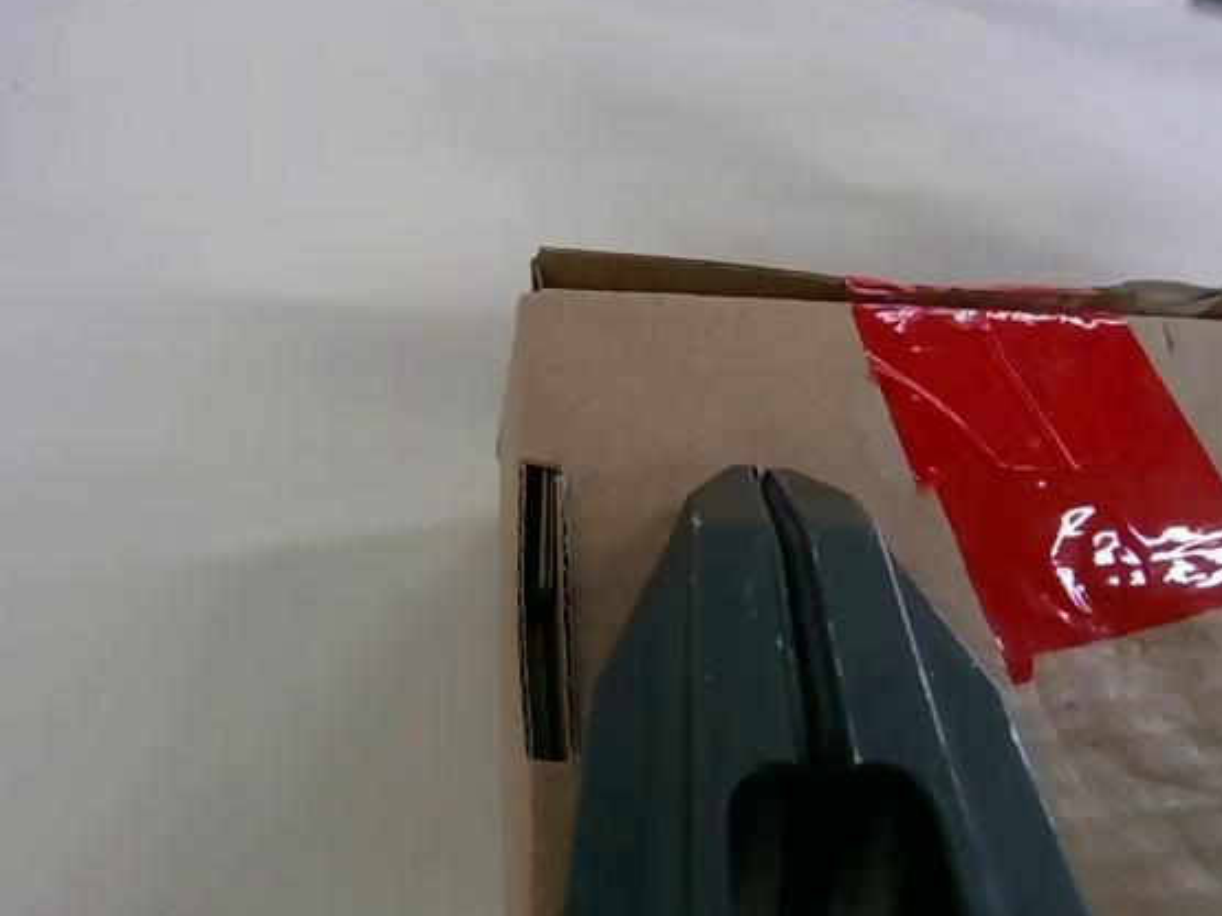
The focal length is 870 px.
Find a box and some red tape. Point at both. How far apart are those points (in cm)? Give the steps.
Box: at (1216, 747), depth ≈ 9.9 cm
Red tape: at (1097, 522), depth ≈ 11.4 cm
Offset in the image plane ≈ 2.6 cm
Depth offset = 11.4 − 9.9 = 1.5 cm
Total distance = √(offset in the image plane² + depth offset²) = √(2.6² + 1.5²) = 3.0 cm
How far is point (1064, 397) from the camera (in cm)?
12.5
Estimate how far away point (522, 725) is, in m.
0.08
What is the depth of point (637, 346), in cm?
11.0
